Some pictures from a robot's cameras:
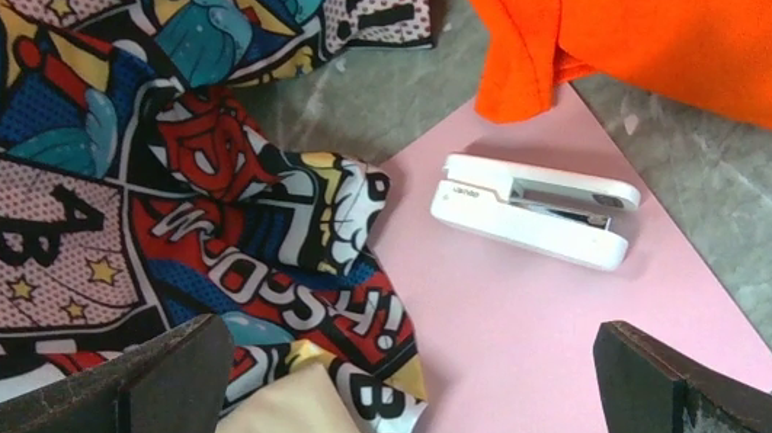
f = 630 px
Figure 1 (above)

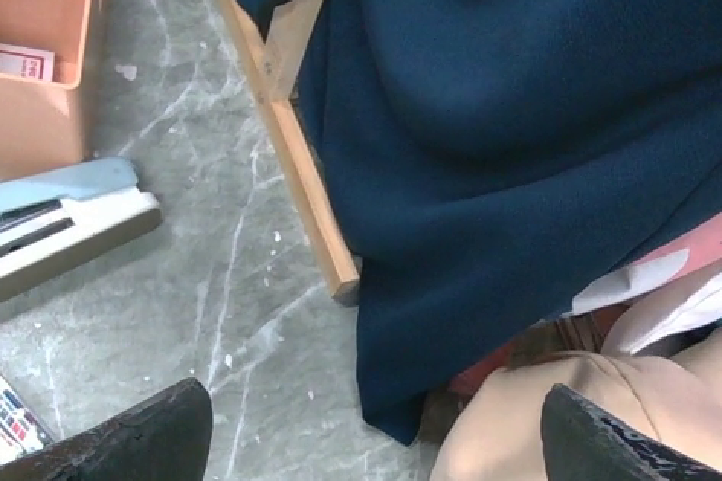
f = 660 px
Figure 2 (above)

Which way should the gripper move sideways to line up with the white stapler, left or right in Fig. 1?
Right.
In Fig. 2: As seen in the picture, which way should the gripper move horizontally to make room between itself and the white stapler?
Right.
